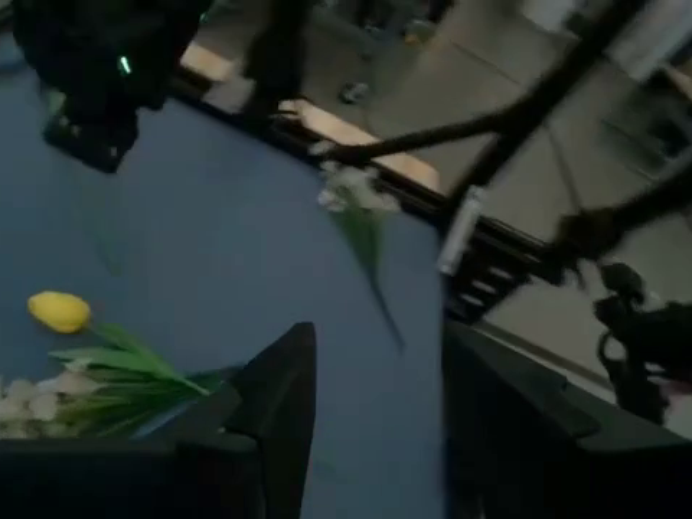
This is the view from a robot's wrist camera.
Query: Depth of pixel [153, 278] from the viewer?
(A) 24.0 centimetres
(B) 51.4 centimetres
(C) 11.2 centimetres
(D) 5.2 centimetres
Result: (B) 51.4 centimetres
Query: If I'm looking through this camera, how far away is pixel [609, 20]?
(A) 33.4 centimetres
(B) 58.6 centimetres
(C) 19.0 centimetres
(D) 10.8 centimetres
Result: (B) 58.6 centimetres
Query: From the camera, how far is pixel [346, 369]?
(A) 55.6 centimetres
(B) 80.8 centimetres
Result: (A) 55.6 centimetres
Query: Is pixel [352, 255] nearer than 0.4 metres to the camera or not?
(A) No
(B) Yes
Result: (A) No
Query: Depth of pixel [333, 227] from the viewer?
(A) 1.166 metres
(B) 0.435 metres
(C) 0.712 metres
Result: (C) 0.712 metres
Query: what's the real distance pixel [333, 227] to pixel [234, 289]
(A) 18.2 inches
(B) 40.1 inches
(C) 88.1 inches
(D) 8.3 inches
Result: (D) 8.3 inches
